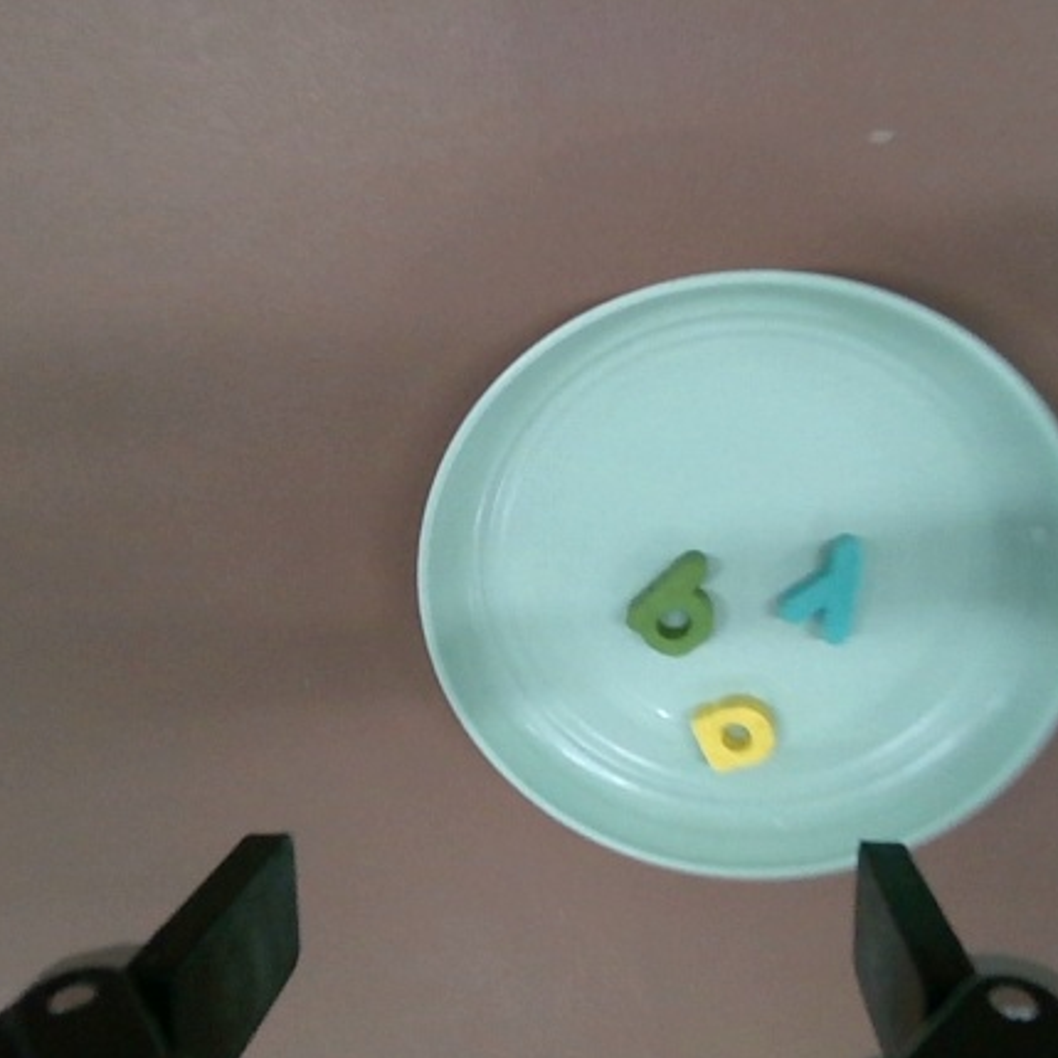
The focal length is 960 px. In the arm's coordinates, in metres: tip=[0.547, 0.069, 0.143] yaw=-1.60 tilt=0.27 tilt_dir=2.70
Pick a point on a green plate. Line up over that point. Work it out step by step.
Green plate: pixel (743, 418)
Where the gripper would land: (657, 545)
Offset right in the picture: about 0.026 m
Offset up in the picture: about 0.042 m
Picture right, in the arm's axes = (cos(yaw), sin(yaw)) = (cos(-1.60), sin(-1.60)) = (-0.029, -1.000)
Picture up, in the arm's axes = (-sin(yaw), cos(yaw)) = (1.000, -0.029)
Move = offset right * picture right + offset up * picture up = 0.026 * (-0.029, -1.000) + 0.042 * (1.000, -0.029) = (0.041, -0.027) m
Target = tip + move = (0.547, 0.069) + (0.041, -0.027) = (0.588, 0.042) m
Distance to move = sqrt(0.041^2 + (-0.027)^2) = 0.049 m
Lined up before the move (within 0.02 m)? 0.049 >= 0.02, so no
